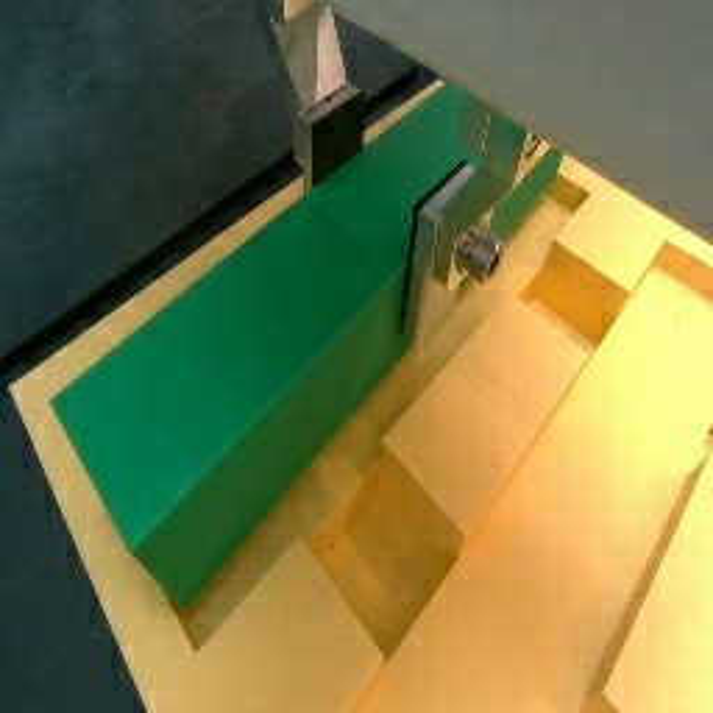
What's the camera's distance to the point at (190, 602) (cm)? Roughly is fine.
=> 12cm
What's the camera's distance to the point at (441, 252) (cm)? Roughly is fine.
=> 11cm
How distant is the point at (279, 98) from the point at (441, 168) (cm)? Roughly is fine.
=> 18cm
